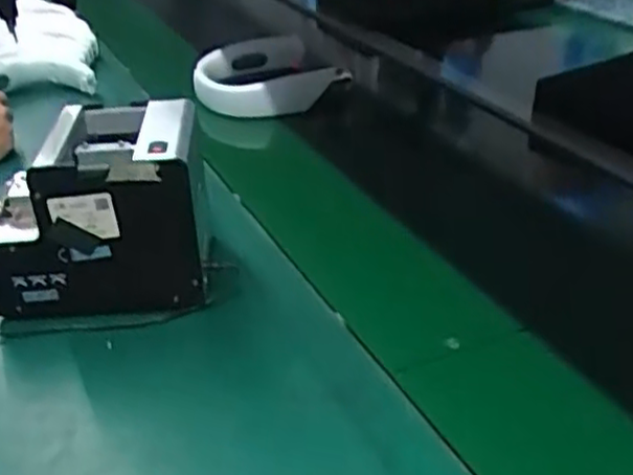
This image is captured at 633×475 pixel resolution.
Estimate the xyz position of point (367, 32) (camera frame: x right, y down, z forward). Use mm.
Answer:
(95, -380, 1422)

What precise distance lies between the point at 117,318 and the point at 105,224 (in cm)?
9.1

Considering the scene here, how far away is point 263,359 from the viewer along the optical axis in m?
0.641

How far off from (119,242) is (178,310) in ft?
0.266

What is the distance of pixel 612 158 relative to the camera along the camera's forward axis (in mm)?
1016

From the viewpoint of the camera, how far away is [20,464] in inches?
20.57

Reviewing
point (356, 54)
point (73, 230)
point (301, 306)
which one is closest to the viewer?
point (73, 230)

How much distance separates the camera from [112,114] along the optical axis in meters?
0.686

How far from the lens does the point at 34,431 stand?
0.552 metres

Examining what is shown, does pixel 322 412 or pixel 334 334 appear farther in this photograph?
pixel 334 334

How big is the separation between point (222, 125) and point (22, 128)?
27.3 cm

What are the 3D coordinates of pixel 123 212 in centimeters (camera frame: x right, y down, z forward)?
(-15.8, -2.0, 61.8)

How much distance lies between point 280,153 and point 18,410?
57.7 cm

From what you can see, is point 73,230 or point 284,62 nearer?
point 73,230

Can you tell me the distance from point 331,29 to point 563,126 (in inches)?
23.55

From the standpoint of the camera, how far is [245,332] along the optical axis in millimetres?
660

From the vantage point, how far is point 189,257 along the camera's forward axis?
0.643m

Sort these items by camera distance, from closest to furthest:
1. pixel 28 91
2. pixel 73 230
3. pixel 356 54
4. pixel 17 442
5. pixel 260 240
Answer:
pixel 17 442 → pixel 73 230 → pixel 260 240 → pixel 28 91 → pixel 356 54

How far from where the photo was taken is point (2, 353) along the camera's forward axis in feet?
2.087

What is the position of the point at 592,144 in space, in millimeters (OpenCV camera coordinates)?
(375, -126, 1056)

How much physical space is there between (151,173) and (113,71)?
707 millimetres

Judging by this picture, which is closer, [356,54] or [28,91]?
[28,91]

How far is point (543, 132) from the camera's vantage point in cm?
106.2
